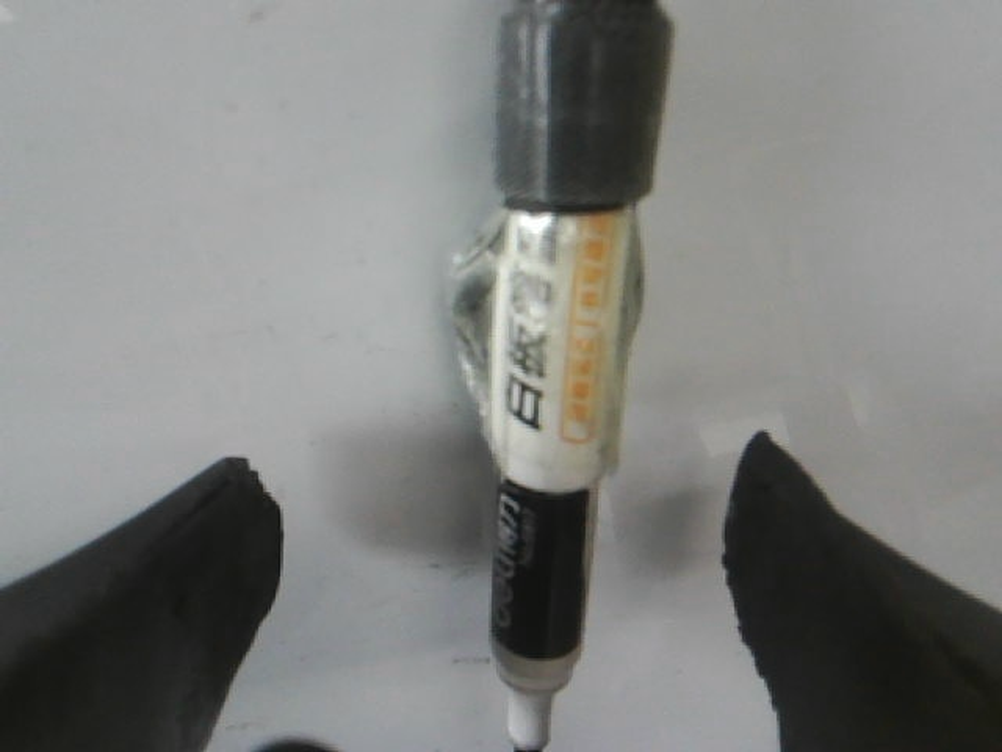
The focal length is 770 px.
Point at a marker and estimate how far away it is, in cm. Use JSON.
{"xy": [551, 278], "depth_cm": 9.7}
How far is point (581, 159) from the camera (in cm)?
9.0
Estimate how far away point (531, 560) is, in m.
0.11
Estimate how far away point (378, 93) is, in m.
0.11
